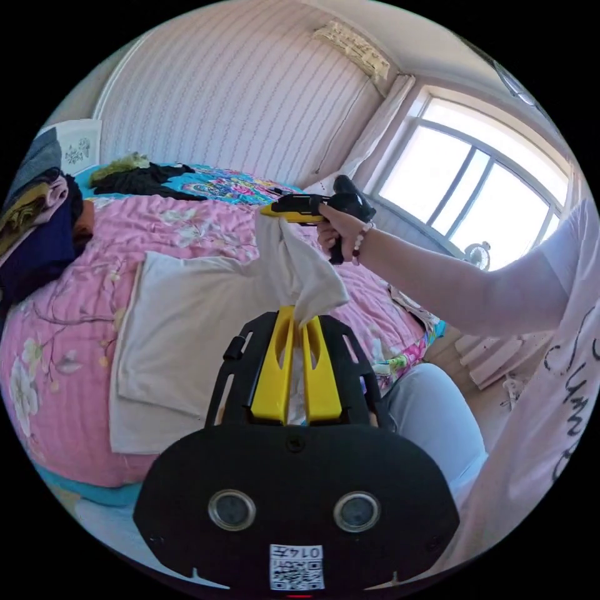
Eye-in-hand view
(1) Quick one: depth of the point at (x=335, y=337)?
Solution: Approximately 0.094 metres.
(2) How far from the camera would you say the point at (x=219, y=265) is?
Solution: Approximately 0.368 metres.
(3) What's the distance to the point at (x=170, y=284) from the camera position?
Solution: Approximately 0.271 metres.
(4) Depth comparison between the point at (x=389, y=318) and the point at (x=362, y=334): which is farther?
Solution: The point at (x=389, y=318).
